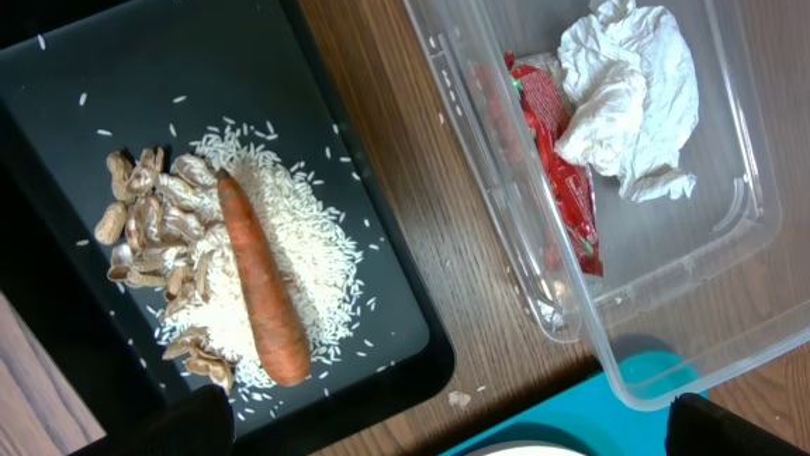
the black tray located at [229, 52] along-axis offset from the fingertips: 19.7 centimeters
required lateral move for the black tray: left
L/R of the carrot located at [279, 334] w.r.t. gripper: left
gripper advance to level with the carrot: 13.7 centimeters
